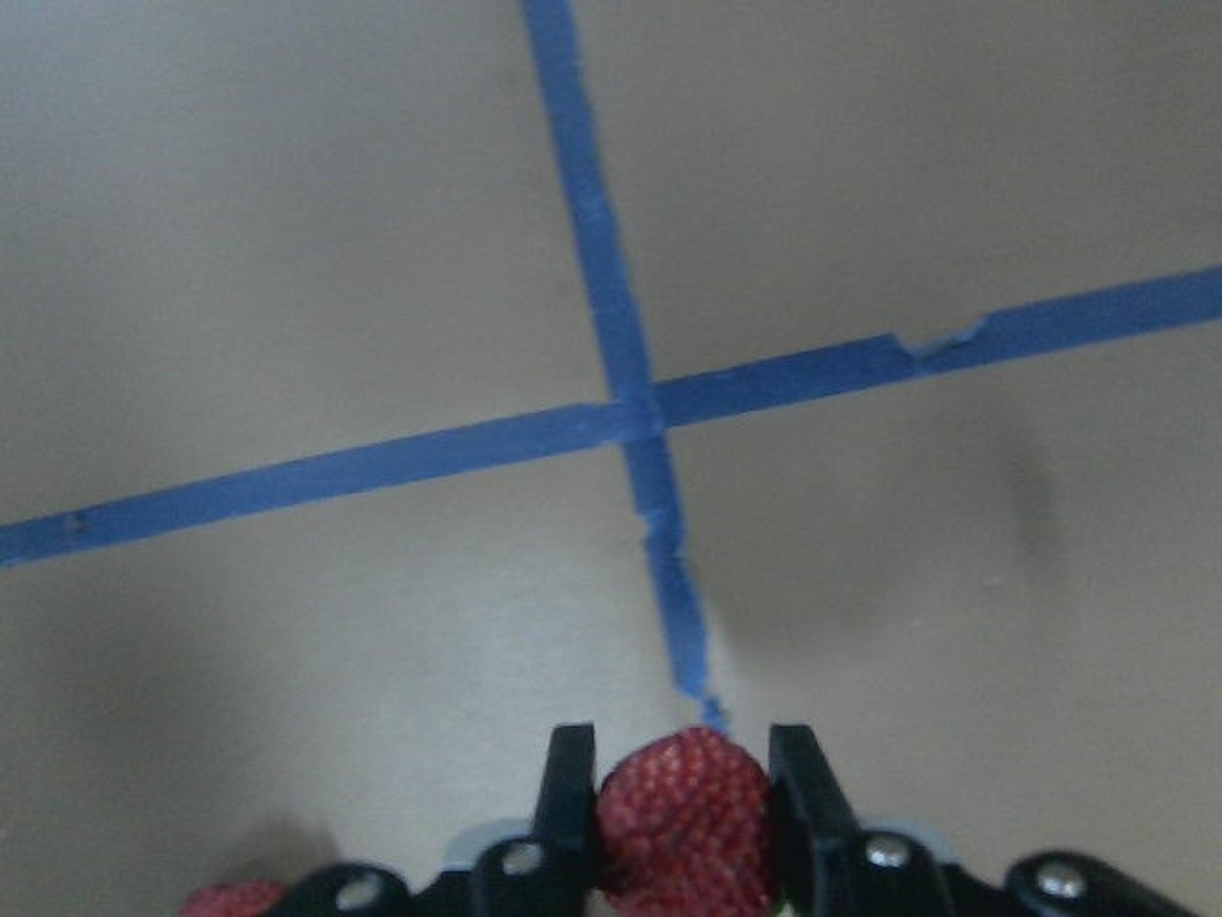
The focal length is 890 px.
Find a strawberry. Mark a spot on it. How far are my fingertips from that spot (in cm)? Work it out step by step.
Where the fingertips would meet: at (681, 781), depth ≈ 16.0 cm
Strawberry: at (680, 812), depth ≈ 13.1 cm
Ahead = object depth − fingertip depth = 13.1 − 16.0 = -2.9 cm
Right of the fingertips ≈ -0.2 cm
Down from the fingertips ≈ -0.6 cm
Distance = √(ahead² + right² + down²) = √((-2.9)² + (-0.2)² + (-0.6)²) = 3.0 cm
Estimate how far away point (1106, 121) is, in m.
0.16
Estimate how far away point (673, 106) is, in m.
0.18
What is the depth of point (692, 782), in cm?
13.5
